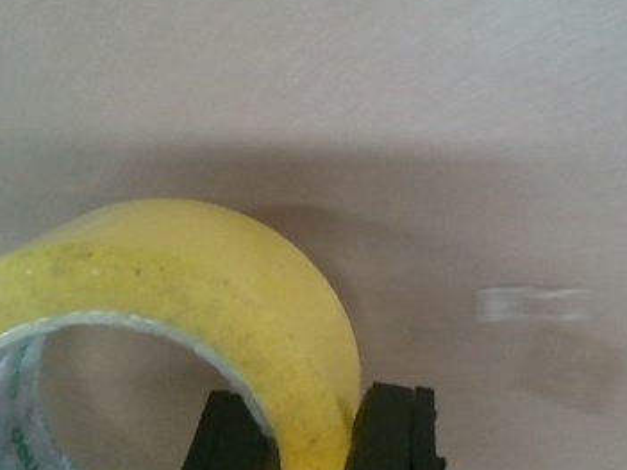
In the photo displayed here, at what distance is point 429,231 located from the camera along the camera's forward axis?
0.212 metres

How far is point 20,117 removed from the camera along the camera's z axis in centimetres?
22.2

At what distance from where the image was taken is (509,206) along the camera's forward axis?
0.207 m

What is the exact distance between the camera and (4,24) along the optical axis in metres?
0.217

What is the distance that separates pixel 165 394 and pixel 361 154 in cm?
10.2

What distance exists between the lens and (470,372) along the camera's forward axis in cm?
21.9

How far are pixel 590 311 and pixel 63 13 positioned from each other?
0.187 meters

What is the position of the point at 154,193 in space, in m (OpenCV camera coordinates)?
(-0.050, -0.013, 0.221)

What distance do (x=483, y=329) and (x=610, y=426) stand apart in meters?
0.052

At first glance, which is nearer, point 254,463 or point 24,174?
point 254,463

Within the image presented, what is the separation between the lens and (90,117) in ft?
0.719

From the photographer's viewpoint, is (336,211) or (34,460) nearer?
(34,460)

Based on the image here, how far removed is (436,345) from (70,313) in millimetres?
122

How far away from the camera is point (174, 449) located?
9.32 inches

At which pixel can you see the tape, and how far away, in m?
[163, 311], 0.131 m

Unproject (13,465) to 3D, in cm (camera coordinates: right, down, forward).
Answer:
(-7.5, 5.7, 18.0)

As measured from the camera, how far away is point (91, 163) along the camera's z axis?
222 mm

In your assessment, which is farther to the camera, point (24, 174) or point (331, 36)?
point (24, 174)
